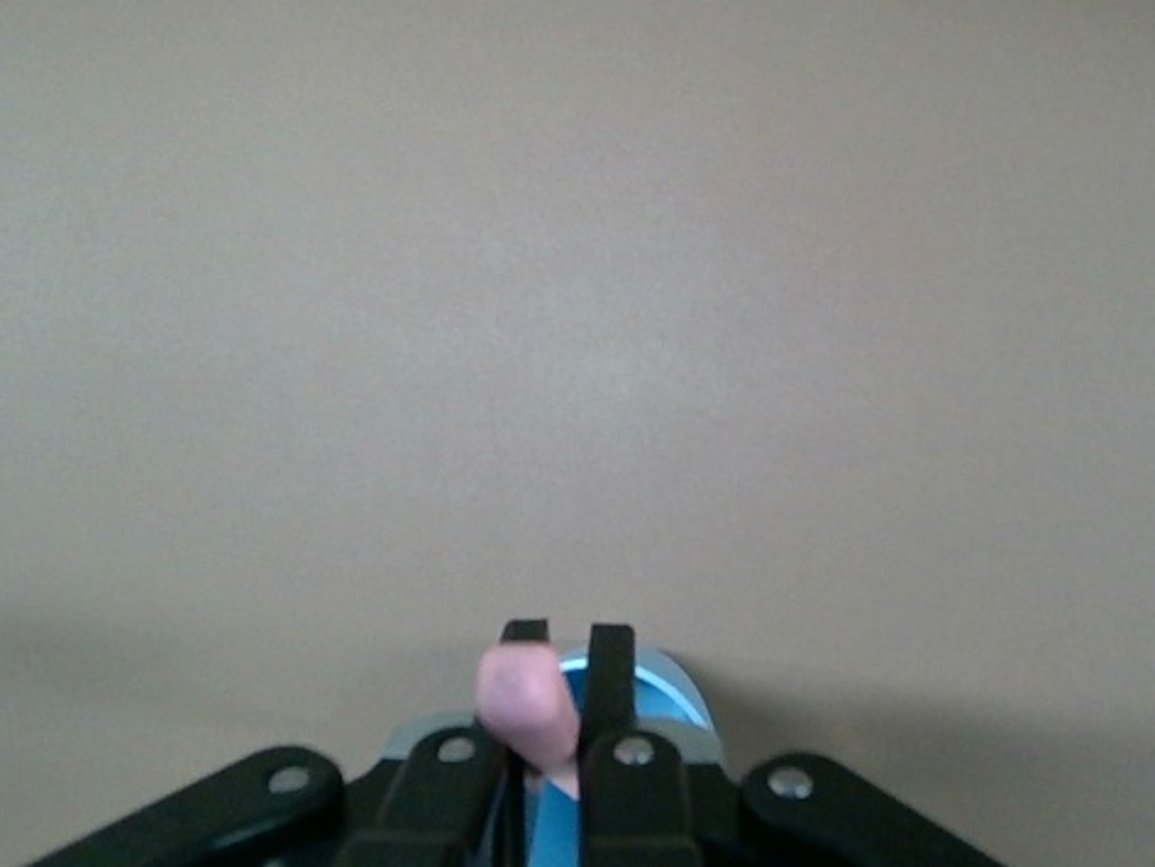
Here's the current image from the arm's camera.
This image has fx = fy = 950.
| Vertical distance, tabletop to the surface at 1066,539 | 0.0 centimeters. |
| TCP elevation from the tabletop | 23.1 centimeters. |
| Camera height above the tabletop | 40.1 centimeters. |
